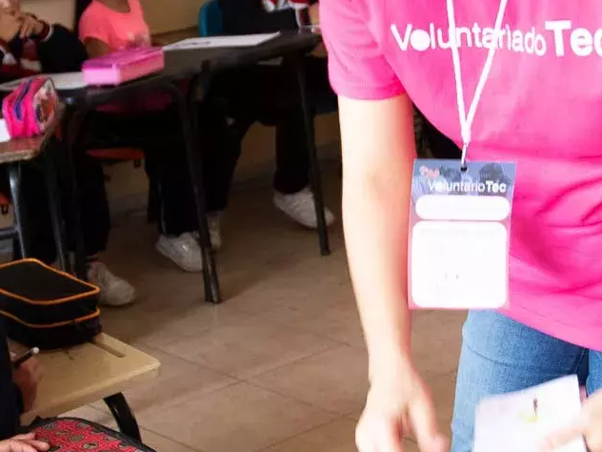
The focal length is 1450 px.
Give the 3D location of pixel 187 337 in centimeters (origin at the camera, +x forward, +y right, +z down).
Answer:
(405, -31, 31)

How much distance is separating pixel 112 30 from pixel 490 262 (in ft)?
11.0

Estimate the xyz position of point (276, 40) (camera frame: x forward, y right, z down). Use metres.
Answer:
(4.51, -0.07, -0.57)

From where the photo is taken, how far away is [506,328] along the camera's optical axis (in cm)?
153

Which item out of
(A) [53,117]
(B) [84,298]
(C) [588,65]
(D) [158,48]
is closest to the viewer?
(C) [588,65]

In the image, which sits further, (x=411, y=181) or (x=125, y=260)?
(x=125, y=260)

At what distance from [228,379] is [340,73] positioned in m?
2.32

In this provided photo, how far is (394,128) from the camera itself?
148 cm

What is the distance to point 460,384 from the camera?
1.61m

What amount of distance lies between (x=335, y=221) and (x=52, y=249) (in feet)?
3.57

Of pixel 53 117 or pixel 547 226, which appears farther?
pixel 53 117

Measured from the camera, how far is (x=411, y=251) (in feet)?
4.72

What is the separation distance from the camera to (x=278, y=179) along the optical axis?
5073mm

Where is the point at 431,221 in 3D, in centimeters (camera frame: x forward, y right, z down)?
(141, 13, 0)

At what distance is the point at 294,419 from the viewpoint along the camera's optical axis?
3454 millimetres

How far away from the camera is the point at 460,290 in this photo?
1.40 m

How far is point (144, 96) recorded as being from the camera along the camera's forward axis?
14.7ft

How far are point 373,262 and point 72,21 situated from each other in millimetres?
3505

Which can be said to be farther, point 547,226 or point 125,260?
point 125,260

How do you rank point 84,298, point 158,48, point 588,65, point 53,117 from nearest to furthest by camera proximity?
point 588,65, point 84,298, point 53,117, point 158,48

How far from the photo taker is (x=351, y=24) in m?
1.43

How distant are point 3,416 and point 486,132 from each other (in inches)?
31.4

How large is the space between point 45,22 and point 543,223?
3.35 metres
